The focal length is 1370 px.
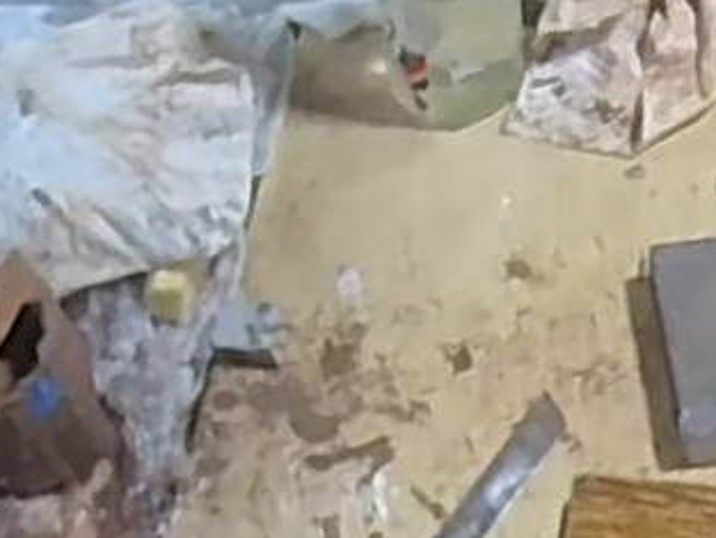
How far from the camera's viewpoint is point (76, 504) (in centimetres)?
59.6

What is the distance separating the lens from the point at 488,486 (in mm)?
559

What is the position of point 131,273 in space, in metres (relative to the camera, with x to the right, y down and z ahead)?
(-0.099, 0.001, 0.632)

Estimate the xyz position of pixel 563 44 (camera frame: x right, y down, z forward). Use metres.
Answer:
(0.104, -0.113, 0.683)

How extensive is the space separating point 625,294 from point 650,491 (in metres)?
0.308

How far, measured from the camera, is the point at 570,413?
1.882ft

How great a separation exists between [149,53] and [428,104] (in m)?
0.139

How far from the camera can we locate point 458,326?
610mm

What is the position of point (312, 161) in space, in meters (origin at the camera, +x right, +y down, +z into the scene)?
(-0.021, -0.053, 0.683)

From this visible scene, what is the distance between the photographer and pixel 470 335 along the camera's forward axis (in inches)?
23.90

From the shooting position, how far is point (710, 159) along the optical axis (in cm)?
64.7

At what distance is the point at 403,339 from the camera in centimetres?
60.9

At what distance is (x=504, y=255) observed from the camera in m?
0.631

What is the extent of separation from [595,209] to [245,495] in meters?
0.207

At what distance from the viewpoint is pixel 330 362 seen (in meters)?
0.606
